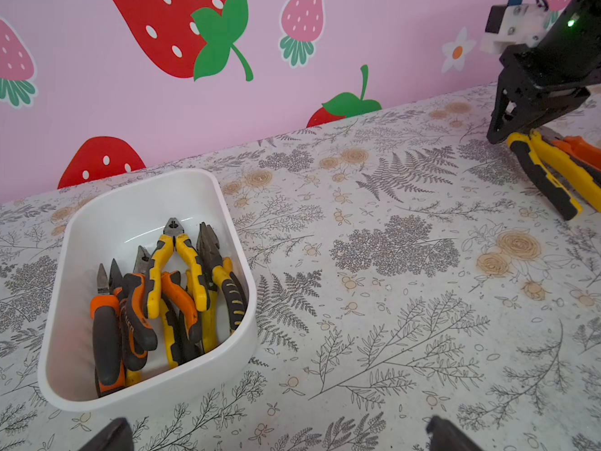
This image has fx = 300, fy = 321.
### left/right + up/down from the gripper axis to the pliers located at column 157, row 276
Aligning the claw with the pliers located at column 157, row 276 in the gripper's frame takes 11.5 cm left and 4.6 cm down.

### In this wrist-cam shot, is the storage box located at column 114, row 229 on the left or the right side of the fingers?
Aligning the TCP with the storage box located at column 114, row 229 requires a shift to the left.

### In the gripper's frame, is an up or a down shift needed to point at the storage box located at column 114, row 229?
For pointing at the storage box located at column 114, row 229, the required vertical shift in the tool frame is down.

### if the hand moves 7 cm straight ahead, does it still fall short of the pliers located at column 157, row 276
yes

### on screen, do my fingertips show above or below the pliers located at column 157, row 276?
The fingertips appear below the pliers located at column 157, row 276 in the picture.

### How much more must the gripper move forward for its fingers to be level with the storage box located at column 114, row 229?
Measured along the approach axis, the fingertips are short of the storage box located at column 114, row 229 by 26.5 cm.

